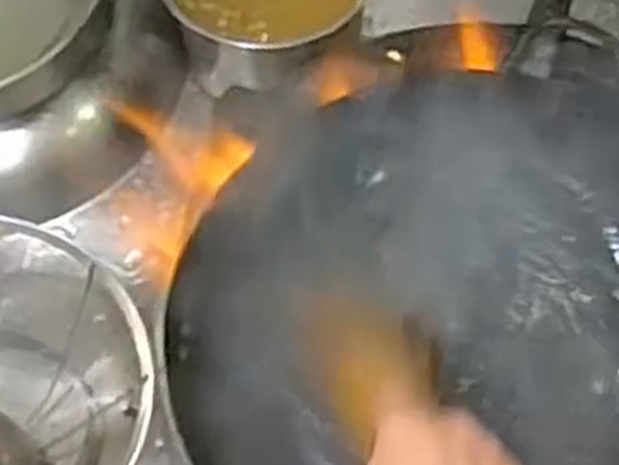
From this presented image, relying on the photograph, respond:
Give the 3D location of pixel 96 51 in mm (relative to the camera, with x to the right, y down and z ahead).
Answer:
(-187, -161, 950)

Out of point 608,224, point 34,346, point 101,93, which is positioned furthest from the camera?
point 101,93

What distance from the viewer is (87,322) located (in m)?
0.845

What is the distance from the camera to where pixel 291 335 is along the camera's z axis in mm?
709

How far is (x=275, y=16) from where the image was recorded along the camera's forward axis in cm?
94.6

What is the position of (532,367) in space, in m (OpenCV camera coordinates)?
(0.174, 0.105, 0.780)

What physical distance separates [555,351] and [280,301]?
22.5 cm

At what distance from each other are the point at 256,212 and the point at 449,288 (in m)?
0.176

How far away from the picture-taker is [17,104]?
0.931 metres

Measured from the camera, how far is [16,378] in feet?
2.827

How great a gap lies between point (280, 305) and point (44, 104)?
1.135 feet

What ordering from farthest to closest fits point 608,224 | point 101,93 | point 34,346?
point 101,93
point 34,346
point 608,224

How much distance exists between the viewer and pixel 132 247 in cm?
91.1

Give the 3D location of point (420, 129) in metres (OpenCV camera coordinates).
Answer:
(0.088, -0.081, 0.806)

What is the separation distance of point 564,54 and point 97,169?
44.2 cm

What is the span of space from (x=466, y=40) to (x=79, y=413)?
43.6 cm

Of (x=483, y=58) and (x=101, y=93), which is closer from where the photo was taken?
(x=483, y=58)

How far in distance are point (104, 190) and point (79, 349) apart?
182mm

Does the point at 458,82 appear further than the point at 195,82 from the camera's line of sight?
No

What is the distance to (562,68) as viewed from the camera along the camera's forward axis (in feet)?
2.654

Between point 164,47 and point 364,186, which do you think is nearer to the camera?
point 364,186

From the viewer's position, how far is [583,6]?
3.355 ft

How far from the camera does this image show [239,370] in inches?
26.88
